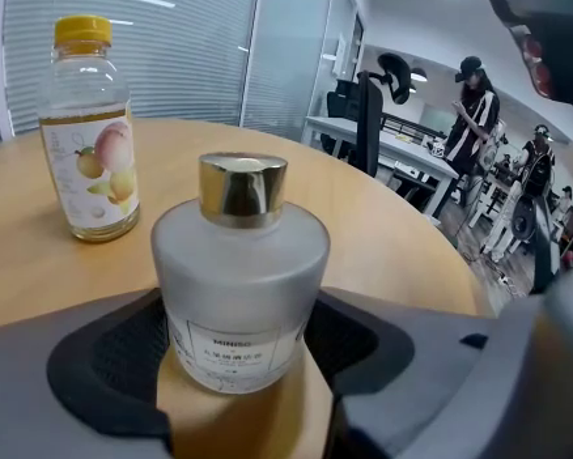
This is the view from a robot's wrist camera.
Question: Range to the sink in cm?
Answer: not in the image

Question: Is pixel 356,262 located more distant from the camera compared to pixel 372,59? Answer yes or no.
Answer: no

Question: Based on this photo, what's the distance between pixel 89,298 and the juice bottle seen at 88,127 in cm?
Answer: ~11.4 cm

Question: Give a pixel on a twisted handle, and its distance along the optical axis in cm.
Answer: twisted handle not found

Question: Does this frame include the container? Answer yes or no.
Answer: yes

Question: Could you estimate how far pixel 366,262 is from the camera in cm?
Answer: ~20.3 cm

